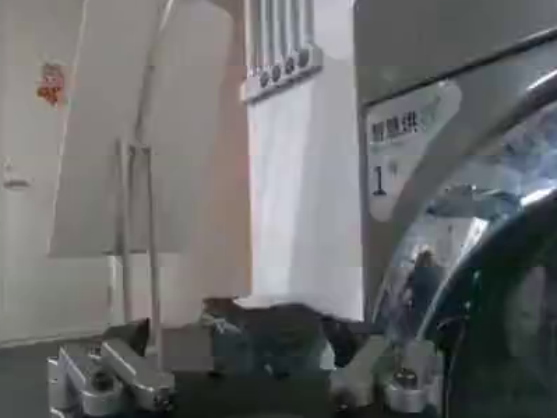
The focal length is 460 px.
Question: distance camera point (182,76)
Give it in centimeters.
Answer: 169.0 centimeters.

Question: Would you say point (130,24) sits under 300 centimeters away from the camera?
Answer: Yes.

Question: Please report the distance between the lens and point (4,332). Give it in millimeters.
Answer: 3342 millimeters.

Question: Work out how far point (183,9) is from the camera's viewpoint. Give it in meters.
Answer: 1.616 meters.

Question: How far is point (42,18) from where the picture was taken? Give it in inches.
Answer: 138.1 inches.

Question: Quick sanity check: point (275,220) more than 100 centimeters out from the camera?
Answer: Yes.

